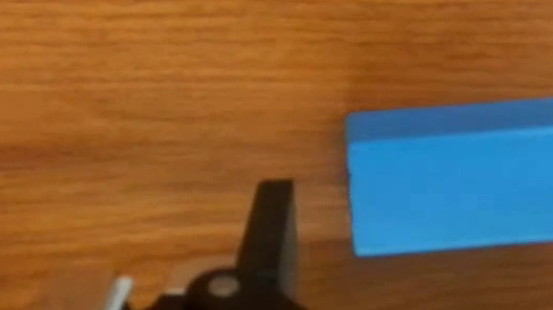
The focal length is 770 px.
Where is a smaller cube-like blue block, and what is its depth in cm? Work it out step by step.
Pixel: (472, 174)
Edge pixels: (475, 105), (486, 247)
Size in pixels = √((486 − 475)² + (247 − 105)²) = 142 px
True size ≈ 3.5 cm
Distance = focal length × true size ÷ size in pixels = 770 × 3.5 ÷ 142 = 19.0 cm
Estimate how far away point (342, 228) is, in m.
0.214
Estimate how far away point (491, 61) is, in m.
0.202
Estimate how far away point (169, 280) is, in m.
0.214
